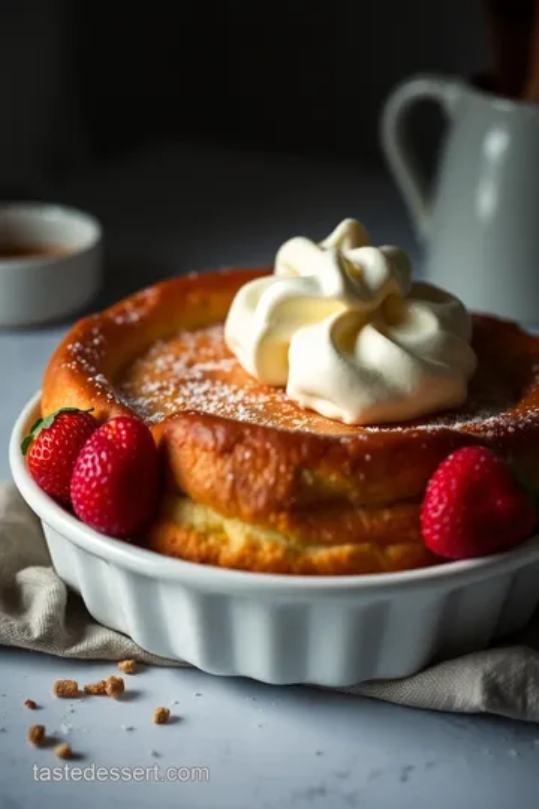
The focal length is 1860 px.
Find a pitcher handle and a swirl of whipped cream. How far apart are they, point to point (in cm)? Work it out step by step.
Pitcher handle: pixel (403, 144), depth ≈ 91.2 cm
Swirl of whipped cream: pixel (354, 333), depth ≈ 60.6 cm
Difference in the image plane ≈ 11.1 cm
Depth difference = 91.2 − 60.6 = 30.6 cm
Distance = √(difference in the image plane² + depth difference²) = √(11.1² + 30.6²) = 32.6 cm
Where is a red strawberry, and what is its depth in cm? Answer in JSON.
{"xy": [117, 478], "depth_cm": 54.6}
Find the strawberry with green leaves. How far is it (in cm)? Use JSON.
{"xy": [57, 448], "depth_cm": 56.9}
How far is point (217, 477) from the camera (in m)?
0.550
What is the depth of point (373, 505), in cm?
55.4
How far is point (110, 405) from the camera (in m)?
0.587
